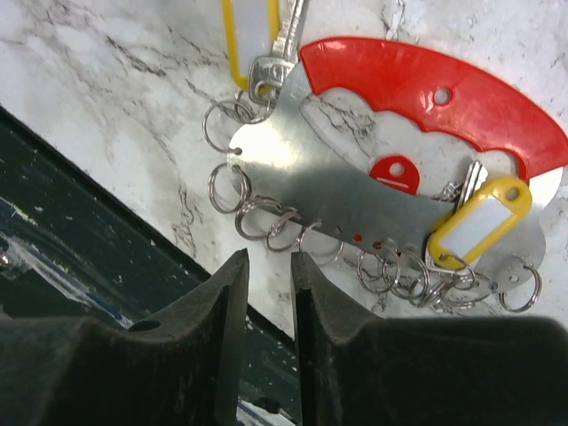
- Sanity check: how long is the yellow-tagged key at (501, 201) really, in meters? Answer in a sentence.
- The object referred to as the yellow-tagged key at (501, 201) is roughly 0.050 meters long.
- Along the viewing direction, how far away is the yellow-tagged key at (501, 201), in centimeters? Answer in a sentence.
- Measured from the camera, the yellow-tagged key at (501, 201) is 14.6 centimeters away.
